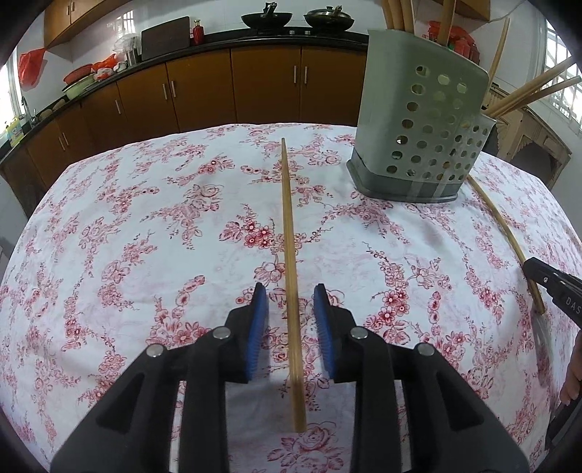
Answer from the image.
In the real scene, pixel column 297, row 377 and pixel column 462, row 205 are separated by 0.233 m, point to point.
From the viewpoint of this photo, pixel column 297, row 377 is 0.098 m away.
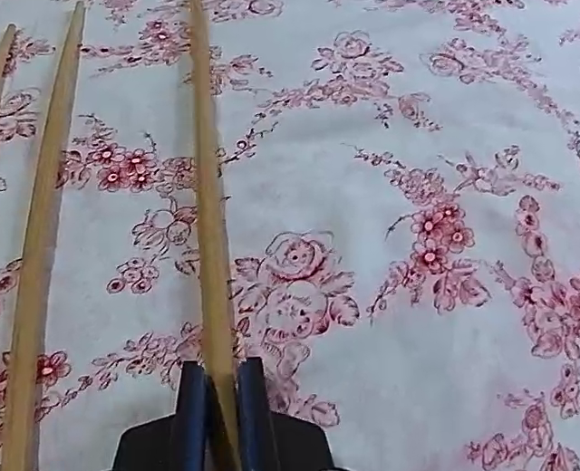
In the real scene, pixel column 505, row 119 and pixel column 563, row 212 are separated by 0.048 m, point to point.
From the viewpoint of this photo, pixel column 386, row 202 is 0.170 m away.
